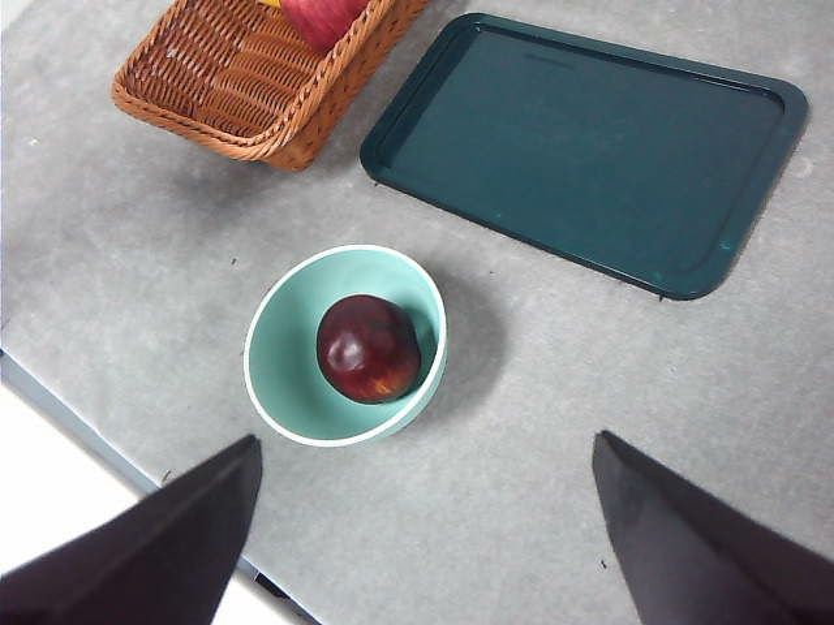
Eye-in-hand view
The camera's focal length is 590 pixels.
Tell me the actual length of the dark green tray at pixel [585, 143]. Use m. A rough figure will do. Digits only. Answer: 0.27
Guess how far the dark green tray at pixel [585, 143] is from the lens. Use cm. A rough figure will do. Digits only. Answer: 40
